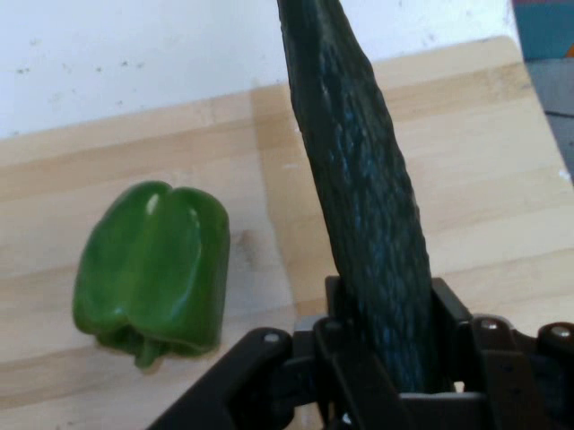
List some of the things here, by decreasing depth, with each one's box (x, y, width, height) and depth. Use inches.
1. wooden cutting board: [0, 39, 574, 391], 12.3 in
2. green bell pepper: [73, 182, 157, 186], 9.6 in

